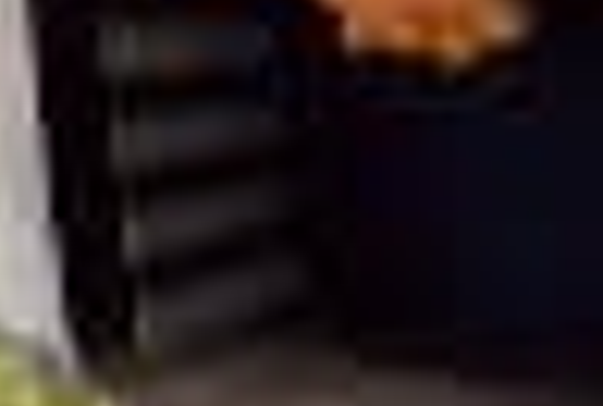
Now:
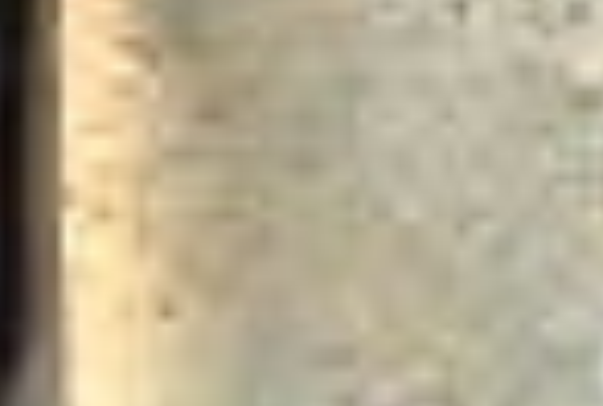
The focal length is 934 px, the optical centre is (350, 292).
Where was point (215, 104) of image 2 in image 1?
out of view
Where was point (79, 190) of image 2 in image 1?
out of view
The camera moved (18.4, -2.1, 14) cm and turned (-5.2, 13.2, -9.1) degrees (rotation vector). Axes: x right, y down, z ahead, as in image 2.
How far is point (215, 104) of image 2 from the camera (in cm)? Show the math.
Match in image 1: out of view, so can't triangulate
Depth ≈ 16.9 cm
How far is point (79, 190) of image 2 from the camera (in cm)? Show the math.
Match in image 1: out of view, so can't triangulate
Depth ≈ 19.1 cm
